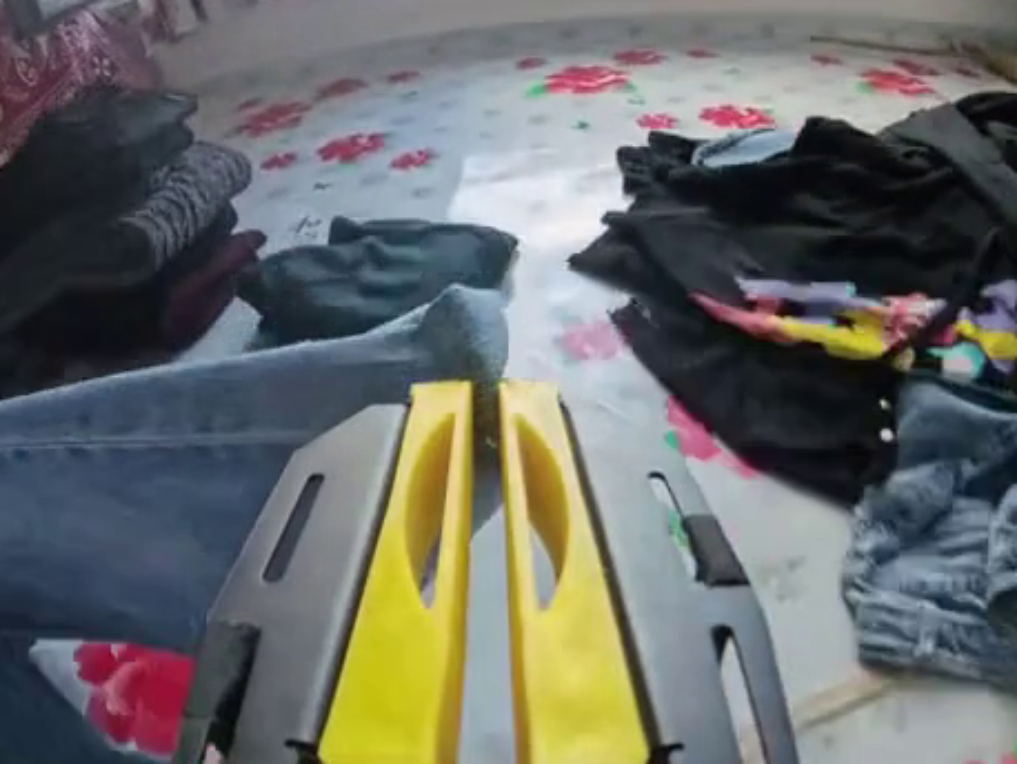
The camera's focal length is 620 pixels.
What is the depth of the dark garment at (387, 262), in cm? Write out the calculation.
Physical size ≈ 31.3 cm
Edge pixels: (255, 308), (488, 227)
Apparent size = √((488 − 255)² + (308 − 227)²) = 247 px
Distance from the camera = focal length × physical size ÷ apparent size = 620 × 31.3 ÷ 247 = 78.6 cm
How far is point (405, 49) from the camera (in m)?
1.647
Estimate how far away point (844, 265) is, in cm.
58.0
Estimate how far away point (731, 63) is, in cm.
136.4
